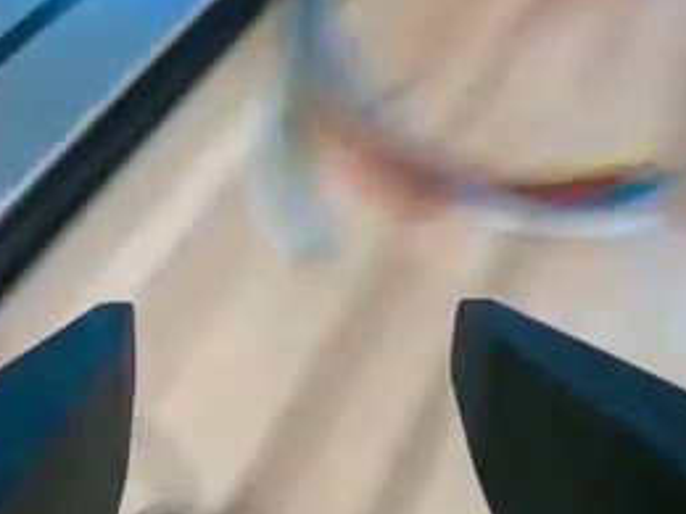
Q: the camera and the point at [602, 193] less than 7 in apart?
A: no
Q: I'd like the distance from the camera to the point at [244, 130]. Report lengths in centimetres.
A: 44.3 cm
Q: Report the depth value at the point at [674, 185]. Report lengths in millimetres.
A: 417 mm
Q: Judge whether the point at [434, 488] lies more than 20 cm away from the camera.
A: yes
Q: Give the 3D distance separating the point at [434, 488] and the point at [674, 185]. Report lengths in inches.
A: 7.6 in
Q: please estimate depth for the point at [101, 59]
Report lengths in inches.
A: 71.6 in
